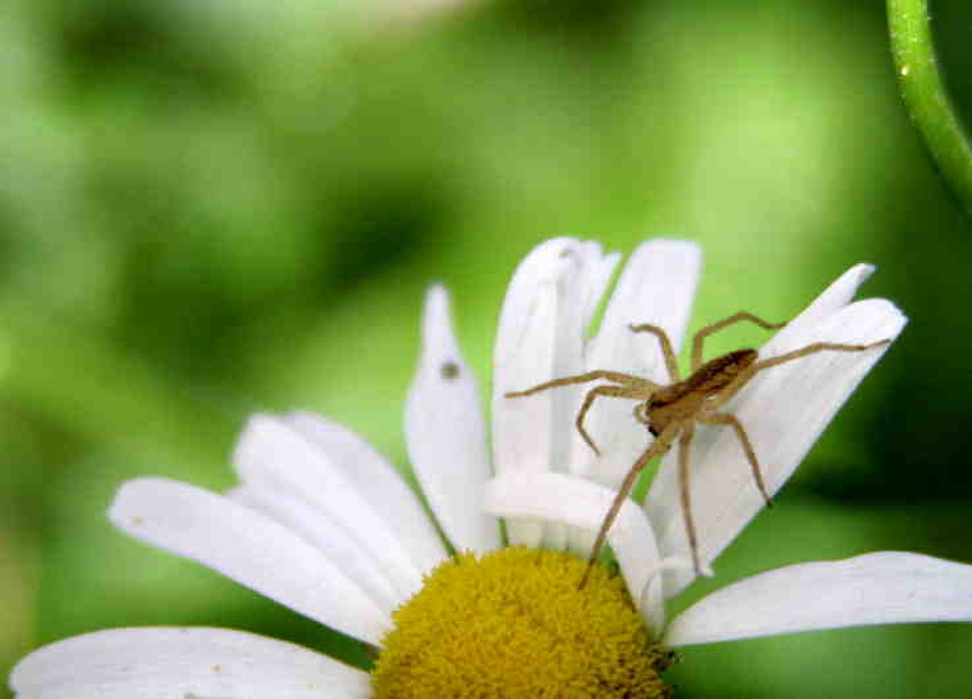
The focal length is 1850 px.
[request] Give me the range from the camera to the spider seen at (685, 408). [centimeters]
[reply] The spider seen at (685, 408) sits about 9.2 centimeters away.
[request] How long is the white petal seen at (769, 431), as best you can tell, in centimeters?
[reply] It measures roughly 1.8 centimeters.
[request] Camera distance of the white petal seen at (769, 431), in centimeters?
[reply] Somewhere near 9.0 centimeters.
